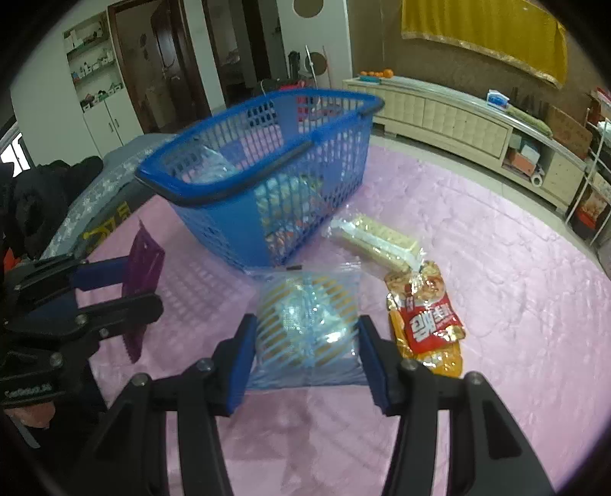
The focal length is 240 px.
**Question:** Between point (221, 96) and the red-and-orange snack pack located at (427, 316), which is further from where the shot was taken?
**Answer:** point (221, 96)

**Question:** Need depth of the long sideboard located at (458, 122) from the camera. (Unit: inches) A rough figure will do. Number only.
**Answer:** 37

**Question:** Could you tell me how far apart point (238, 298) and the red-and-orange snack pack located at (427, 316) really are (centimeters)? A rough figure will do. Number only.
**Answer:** 18

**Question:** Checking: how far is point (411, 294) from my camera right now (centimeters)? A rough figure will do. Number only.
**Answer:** 20

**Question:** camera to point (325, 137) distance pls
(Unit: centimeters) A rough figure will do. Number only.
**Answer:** 16

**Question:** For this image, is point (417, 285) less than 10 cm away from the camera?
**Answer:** No

